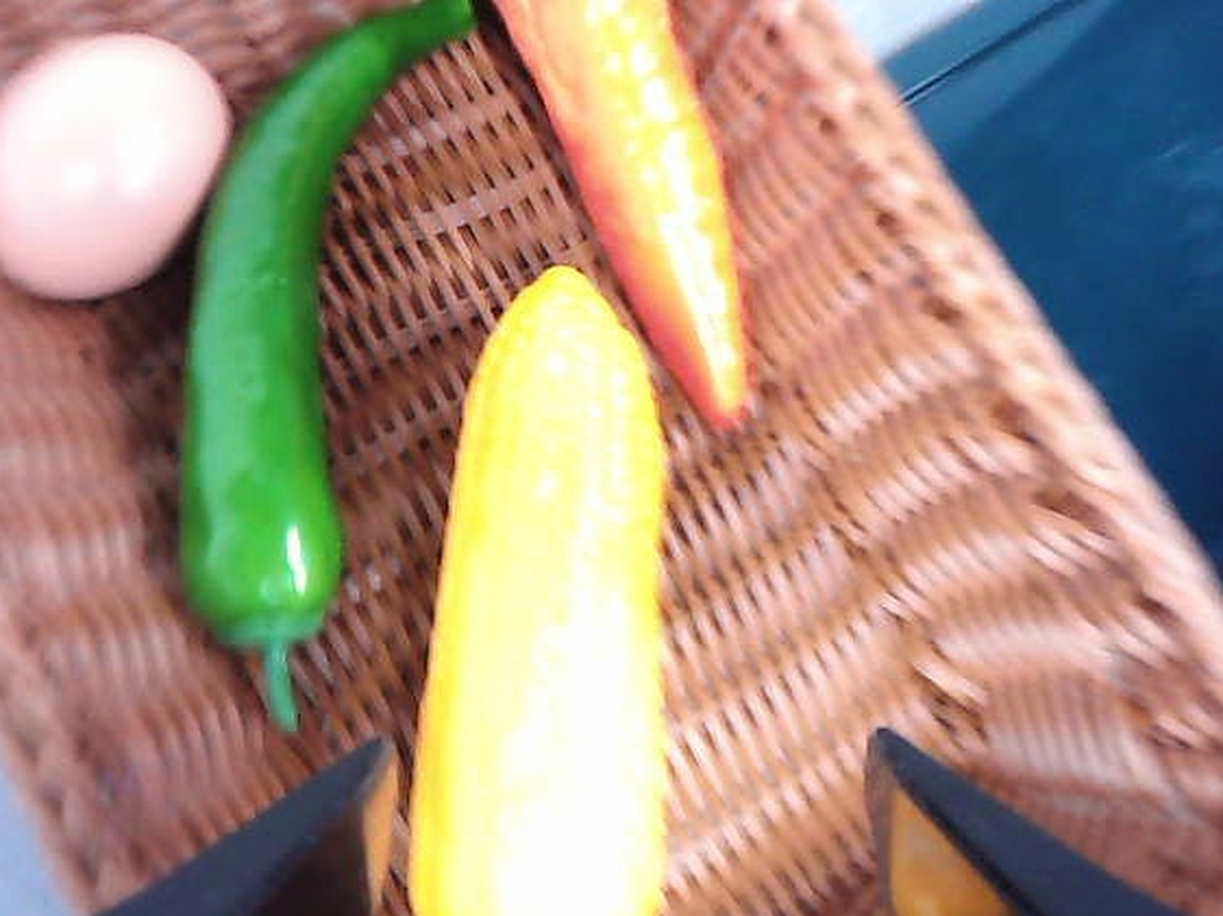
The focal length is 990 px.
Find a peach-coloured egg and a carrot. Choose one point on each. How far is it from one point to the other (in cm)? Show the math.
Peach-coloured egg: pixel (94, 164), depth ≈ 20.3 cm
Carrot: pixel (640, 177), depth ≈ 21.1 cm
Offset in the image plane ≈ 11.1 cm
Depth offset = 21.1 − 20.3 = 0.8 cm
Total distance = √(offset in the image plane² + depth offset²) = √(11.1² + 0.8²) = 11.1 cm
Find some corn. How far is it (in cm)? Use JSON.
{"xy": [542, 655], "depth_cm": 17.9}
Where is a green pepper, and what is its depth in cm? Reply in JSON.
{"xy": [251, 416], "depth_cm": 20.2}
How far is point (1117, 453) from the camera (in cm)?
18.8
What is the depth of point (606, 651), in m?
0.183
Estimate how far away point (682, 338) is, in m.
0.219
